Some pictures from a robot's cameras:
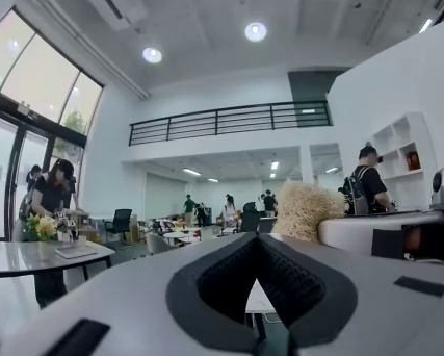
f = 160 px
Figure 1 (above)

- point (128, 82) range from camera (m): 4.27
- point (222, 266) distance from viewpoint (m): 0.08
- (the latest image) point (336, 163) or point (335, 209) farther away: point (336, 163)
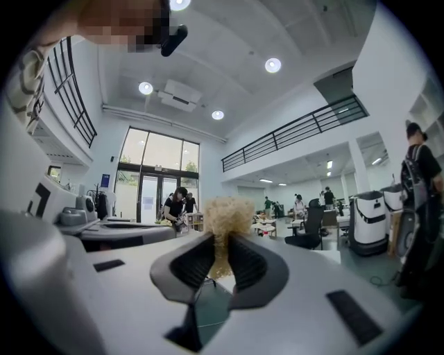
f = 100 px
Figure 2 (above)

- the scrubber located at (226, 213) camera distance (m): 0.10
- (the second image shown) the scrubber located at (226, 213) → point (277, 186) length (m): 6.88
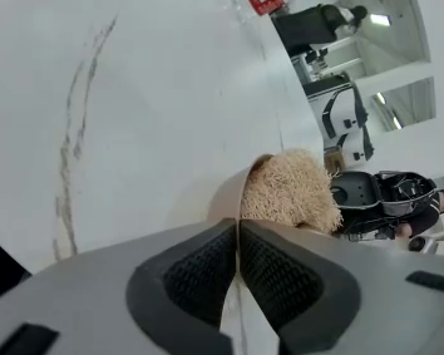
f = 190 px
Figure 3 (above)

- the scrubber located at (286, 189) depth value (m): 0.14
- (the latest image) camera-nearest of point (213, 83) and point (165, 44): point (165, 44)
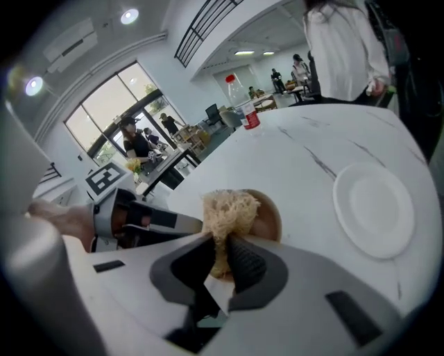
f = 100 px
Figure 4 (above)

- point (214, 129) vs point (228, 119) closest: point (228, 119)
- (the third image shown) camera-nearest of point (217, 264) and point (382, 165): point (217, 264)
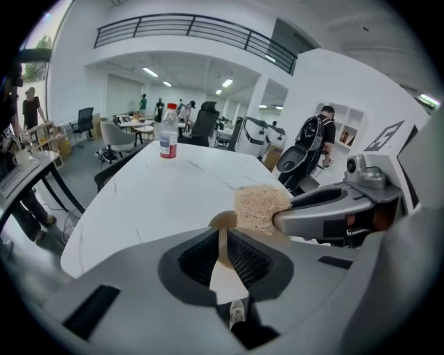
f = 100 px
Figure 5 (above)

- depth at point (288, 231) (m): 0.10
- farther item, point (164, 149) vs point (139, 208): point (164, 149)
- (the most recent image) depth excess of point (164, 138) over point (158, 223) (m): 0.13
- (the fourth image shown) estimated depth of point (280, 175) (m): 0.20
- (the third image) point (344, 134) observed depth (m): 2.04
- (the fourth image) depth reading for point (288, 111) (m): 0.39
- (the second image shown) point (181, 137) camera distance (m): 4.72
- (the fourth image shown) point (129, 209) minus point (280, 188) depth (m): -0.08
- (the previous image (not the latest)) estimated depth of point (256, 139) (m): 0.35
